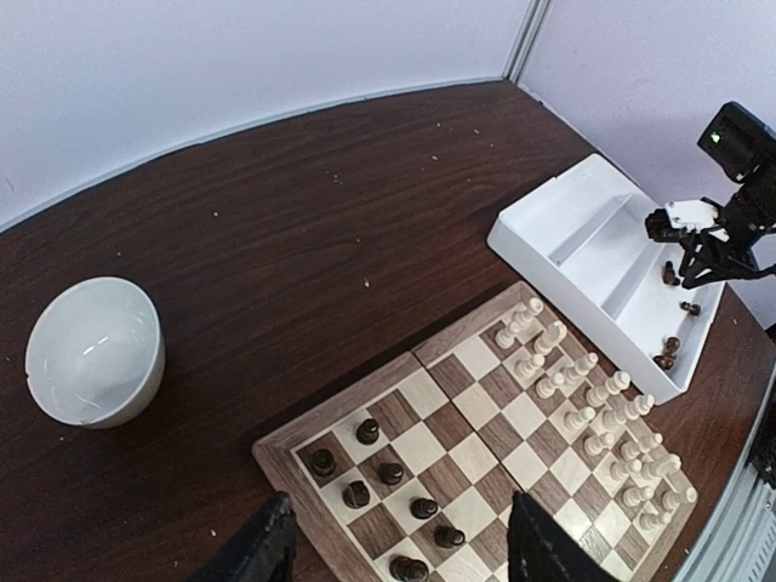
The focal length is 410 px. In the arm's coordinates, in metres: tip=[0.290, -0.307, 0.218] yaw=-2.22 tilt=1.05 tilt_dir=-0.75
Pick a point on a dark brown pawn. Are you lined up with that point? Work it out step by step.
Dark brown pawn: at (357, 496)
Spot straight below the gripper: (353, 537)
Gap right in the picture: about 0.001 m
Gap up in the picture: about 0.027 m
Picture right, in the arm's axes = (cos(yaw), sin(yaw)) = (cos(-2.22), sin(-2.22)) = (-0.605, -0.797)
Picture up, in the arm's axes = (-sin(yaw), cos(yaw)) = (0.797, -0.605)
Move = gap right * picture right + gap up * picture up = 0.001 * (-0.605, -0.797) + 0.027 * (0.797, -0.605) = (0.021, -0.017) m
Goal = tip + move = (0.290, -0.307) + (0.021, -0.017) = (0.311, -0.324) m
Distance to move = sqrt(0.021^2 + (-0.017)^2) = 0.027 m
Lined up (within 0.02 m)? 0.027 >= 0.02, so no
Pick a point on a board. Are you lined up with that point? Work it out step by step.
Board: at (469, 431)
Spot straight below the gripper: (353, 537)
Gap right in the picture: about 0.083 m
Gap up in the picture: about 0.081 m
Picture right, in the arm's axes = (cos(yaw), sin(yaw)) = (cos(-2.22), sin(-2.22)) = (-0.605, -0.797)
Picture up, in the arm's axes = (-sin(yaw), cos(yaw)) = (0.797, -0.605)
Move = gap right * picture right + gap up * picture up = 0.083 * (-0.605, -0.797) + 0.081 * (0.797, -0.605) = (0.014, -0.115) m
Goal = tip + move = (0.290, -0.307) + (0.014, -0.115) = (0.304, -0.422) m
Distance to move = sqrt(0.014^2 + (-0.115)^2) = 0.116 m
Lined up (within 0.02 m)? 0.116 >= 0.02, so no
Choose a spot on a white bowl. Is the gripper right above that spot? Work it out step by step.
White bowl: at (95, 348)
Spot straight below the gripper: (353, 537)
Gap right in the picture: about -0.223 m
Gap up in the picture: about 0.111 m
Picture right, in the arm's axes = (cos(yaw), sin(yaw)) = (cos(-2.22), sin(-2.22)) = (-0.605, -0.797)
Picture up, in the arm's axes = (-sin(yaw), cos(yaw)) = (0.797, -0.605)
Move = gap right * picture right + gap up * picture up = -0.223 * (-0.605, -0.797) + 0.111 * (0.797, -0.605) = (0.223, 0.111) m
Goal = tip + move = (0.290, -0.307) + (0.223, 0.111) = (0.513, -0.196) m
Distance to move = sqrt(0.223^2 + 0.111^2) = 0.249 m
Lined up (within 0.02 m)? 0.249 >= 0.02, so no
